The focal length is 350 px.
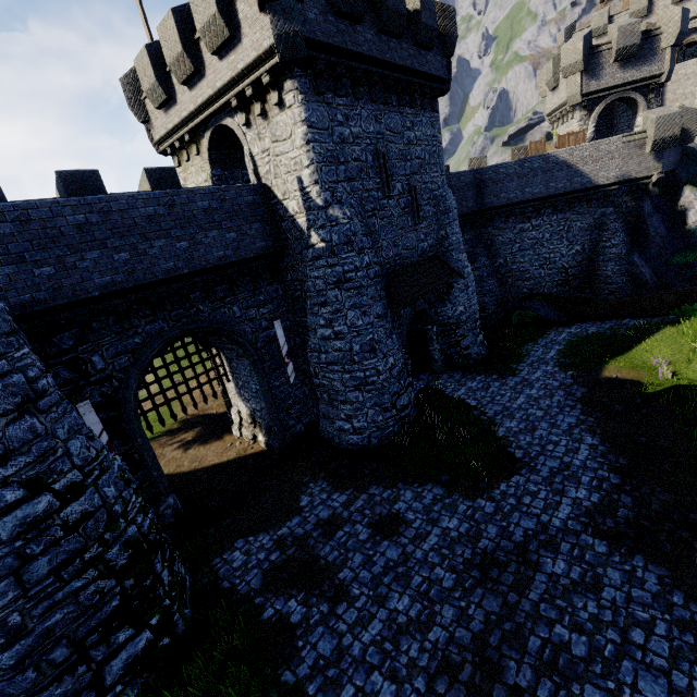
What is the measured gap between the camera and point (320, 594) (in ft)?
30.2

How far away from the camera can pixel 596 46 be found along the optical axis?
22.8 m

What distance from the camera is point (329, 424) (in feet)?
51.4

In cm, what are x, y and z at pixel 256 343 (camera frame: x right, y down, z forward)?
(-386, -21, 1460)

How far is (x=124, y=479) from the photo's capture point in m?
8.66

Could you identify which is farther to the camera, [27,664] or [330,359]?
[330,359]

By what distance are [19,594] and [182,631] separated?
13.0 ft

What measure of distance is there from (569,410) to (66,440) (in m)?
16.5

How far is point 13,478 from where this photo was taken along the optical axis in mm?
6570

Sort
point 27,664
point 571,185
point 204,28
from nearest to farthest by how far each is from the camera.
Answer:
point 27,664 → point 204,28 → point 571,185

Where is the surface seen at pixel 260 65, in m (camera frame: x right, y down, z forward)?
(-2.86, -9.21, 11.35)

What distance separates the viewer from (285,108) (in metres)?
11.8

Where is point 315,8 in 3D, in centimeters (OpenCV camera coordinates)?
(-103, -1056, 1081)

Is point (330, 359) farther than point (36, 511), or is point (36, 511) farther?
point (330, 359)

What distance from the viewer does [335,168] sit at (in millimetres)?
12680

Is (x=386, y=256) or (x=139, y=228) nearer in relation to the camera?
(x=139, y=228)

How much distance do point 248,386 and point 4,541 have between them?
393 inches

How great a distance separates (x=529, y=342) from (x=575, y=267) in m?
7.93

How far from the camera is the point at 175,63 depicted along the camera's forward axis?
1314 cm

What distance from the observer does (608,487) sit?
10406mm

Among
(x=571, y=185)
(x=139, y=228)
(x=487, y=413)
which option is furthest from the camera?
(x=571, y=185)

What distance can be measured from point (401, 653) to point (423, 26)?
21086 millimetres

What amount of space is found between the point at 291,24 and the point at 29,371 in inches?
456
